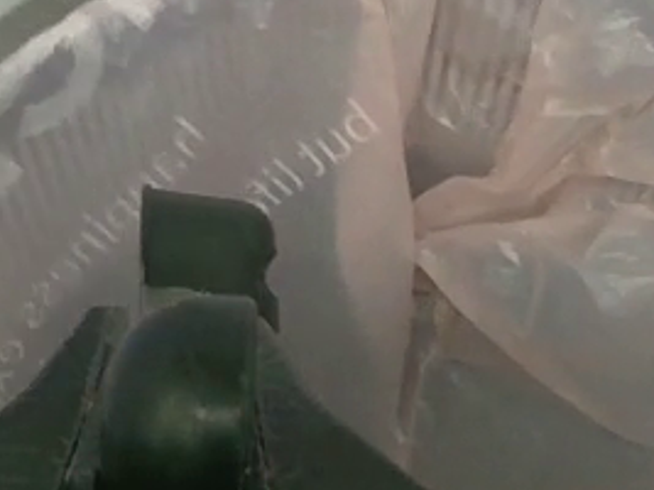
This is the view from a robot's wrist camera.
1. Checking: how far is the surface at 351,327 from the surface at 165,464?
9.5 inches
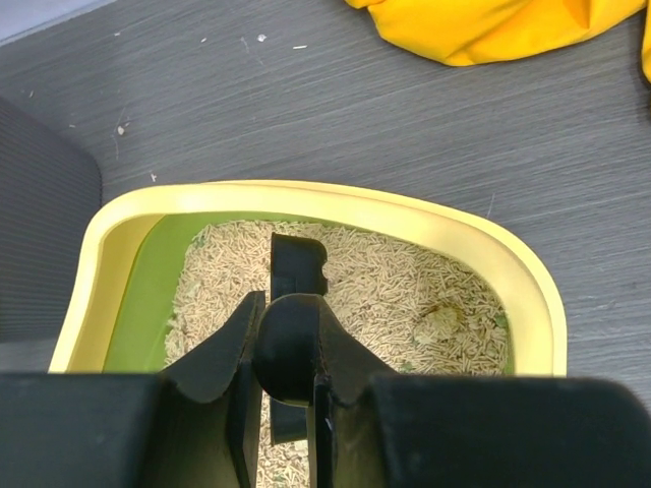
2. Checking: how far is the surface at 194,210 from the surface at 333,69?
8.9 inches
